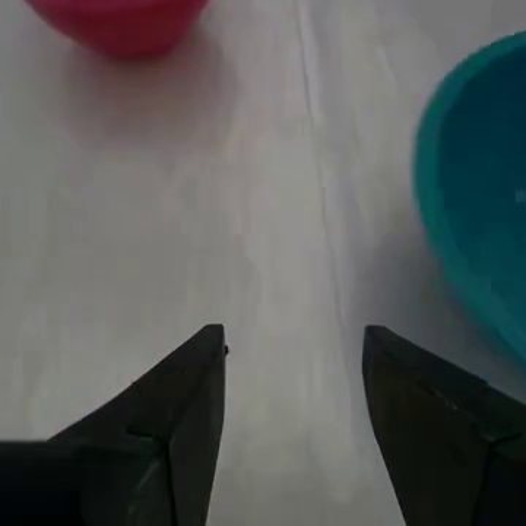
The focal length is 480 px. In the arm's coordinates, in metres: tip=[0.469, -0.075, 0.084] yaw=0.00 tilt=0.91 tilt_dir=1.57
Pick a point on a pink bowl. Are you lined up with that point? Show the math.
Pink bowl: pixel (119, 22)
Going straight down, the gripper lands at: (289, 431)
Offset right in the image ≈ -0.079 m
Offset up in the image ≈ 0.179 m
Image right, in the arm's axes = (cos(yaw), sin(yaw)) = (cos(0.00), sin(0.00)) = (1.000, 0.000)
Image up, in the arm's axes = (-sin(yaw), cos(yaw)) = (0.000, 1.000)
Move = offset right × image right + offset up × image up = -0.079 × (1.000, 0.000) + 0.179 × (0.000, 1.000) = (-0.079, 0.179) m
Target = tip + move = (0.469, -0.075) + (-0.079, 0.179) = (0.390, 0.104) m
Length of the move = √((-0.079)² + 0.179²) = 0.196 m
Lined up (within 0.02 m)? 0.196 ≥ 0.02, so no
